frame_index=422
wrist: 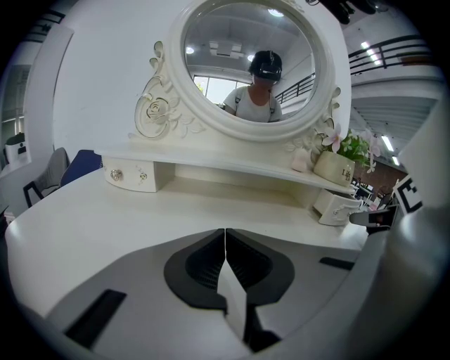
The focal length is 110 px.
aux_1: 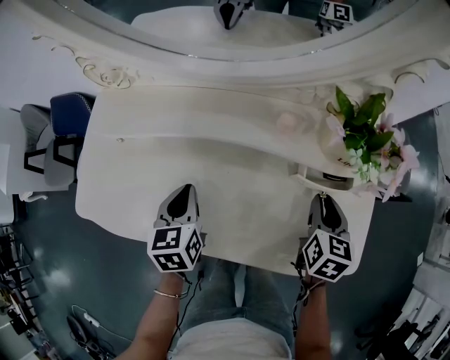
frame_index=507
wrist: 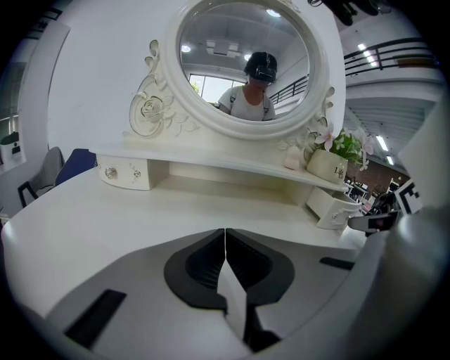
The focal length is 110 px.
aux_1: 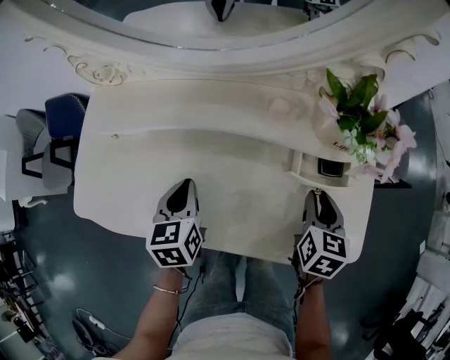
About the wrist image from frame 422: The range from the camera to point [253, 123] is 9.8 inches.
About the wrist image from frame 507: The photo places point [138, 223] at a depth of 5.2 inches.
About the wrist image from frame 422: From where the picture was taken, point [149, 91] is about 8.3 inches away.
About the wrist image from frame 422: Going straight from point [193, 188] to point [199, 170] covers 2.6 inches.
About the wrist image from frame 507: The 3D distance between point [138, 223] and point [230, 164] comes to 7.3 inches.
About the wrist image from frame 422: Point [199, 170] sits 12.0 inches from the camera.
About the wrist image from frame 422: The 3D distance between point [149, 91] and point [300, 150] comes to 17.2 inches.
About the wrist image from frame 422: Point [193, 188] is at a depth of 10.3 inches.
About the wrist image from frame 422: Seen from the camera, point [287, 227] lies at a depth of 7.2 inches.
